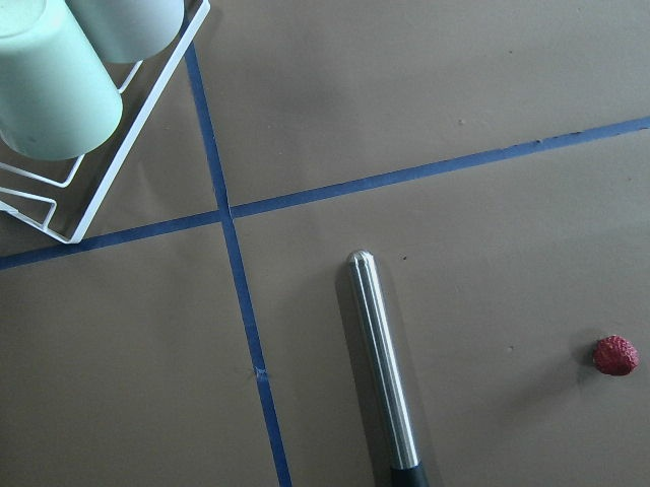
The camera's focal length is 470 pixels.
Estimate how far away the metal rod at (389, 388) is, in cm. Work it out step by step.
Real size: about 17.3 cm
Opposite edges: (360, 251), (406, 467)
Size in pixels = sqrt((406 - 360)^2 + (467 - 251)^2) = 221 px
Distance from the camera = focal length * real size / size in pixels = 470 * 17.3 / 221 = 36.8 cm
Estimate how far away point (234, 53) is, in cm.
38.5
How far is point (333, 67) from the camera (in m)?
0.387
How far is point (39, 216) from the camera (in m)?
0.379
